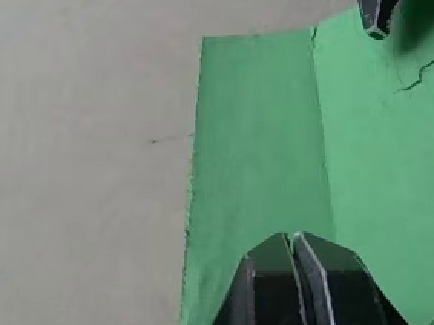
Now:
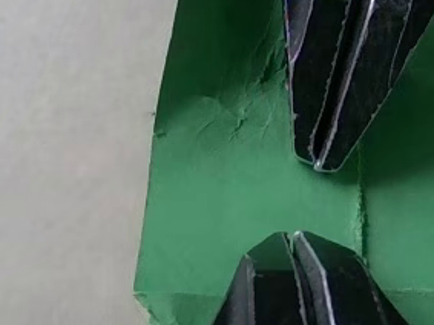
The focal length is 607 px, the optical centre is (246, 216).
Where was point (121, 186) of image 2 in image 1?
[140, 198]
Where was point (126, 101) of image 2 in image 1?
[137, 130]
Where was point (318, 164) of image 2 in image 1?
moved
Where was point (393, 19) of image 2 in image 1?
moved
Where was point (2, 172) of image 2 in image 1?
[37, 188]
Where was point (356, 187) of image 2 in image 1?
moved
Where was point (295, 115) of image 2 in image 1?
moved
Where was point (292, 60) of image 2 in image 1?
moved
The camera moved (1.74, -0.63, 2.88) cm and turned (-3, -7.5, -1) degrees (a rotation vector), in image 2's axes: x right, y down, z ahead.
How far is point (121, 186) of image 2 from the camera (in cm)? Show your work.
Match in image 1: (140, 198)
Lens distortion: small
Without the rotation = (140, 198) rotated by (3, 7.5, 1) degrees = (221, 165)
Parallax in x = 221 - 121 = 100 px
Pixels from centre = 221 - 246 = -25 px
Depth = (focal length · move right - pixels from centre · move ahead) / parallax = (607 · 1.74 - (-25) · 2.88) / 100 = (1056.18 - (-72)) / 100 = 1128.18 / 100 = 11.3 cm
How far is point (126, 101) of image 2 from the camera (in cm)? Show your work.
Match in image 1: (137, 130)
Lens distortion: small
Without the rotation = (137, 130) rotated by (3, 7.5, 1) degrees = (219, 98)
Parallax in x = 219 - 126 = 93 px
Pixels from centre = 219 - 246 = -27 px
Depth = (focal length · move right - pixels from centre · move ahead) / parallax = (607 · 1.74 - (-27) · 2.88) / 93 = (1056.18 - (-77.76)) / 93 = 1133.94 / 93 = 12.2 cm
